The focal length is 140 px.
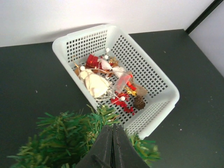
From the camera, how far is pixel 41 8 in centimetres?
38.2

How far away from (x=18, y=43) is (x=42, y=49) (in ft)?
0.231

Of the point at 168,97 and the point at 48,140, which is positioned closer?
the point at 48,140

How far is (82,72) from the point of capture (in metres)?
0.447

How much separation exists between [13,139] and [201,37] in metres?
1.071

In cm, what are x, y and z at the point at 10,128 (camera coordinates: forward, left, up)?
(33.5, 25.2, -10.8)

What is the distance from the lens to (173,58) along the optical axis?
69.8 cm

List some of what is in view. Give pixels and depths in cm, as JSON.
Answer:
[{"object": "green branches", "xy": [63, 140], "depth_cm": 15.3}]

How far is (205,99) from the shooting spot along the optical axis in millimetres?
623

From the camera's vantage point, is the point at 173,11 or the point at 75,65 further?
the point at 173,11

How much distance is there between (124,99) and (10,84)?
13.52 inches

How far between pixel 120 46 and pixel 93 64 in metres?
0.134

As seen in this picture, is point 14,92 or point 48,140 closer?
point 48,140

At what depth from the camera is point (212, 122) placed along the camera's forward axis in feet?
1.876

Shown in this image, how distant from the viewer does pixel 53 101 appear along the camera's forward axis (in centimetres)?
39.9

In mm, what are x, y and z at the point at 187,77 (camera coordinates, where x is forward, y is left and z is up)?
(660, -363, 38)

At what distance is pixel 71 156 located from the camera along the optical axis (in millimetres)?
145

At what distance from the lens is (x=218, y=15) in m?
0.775
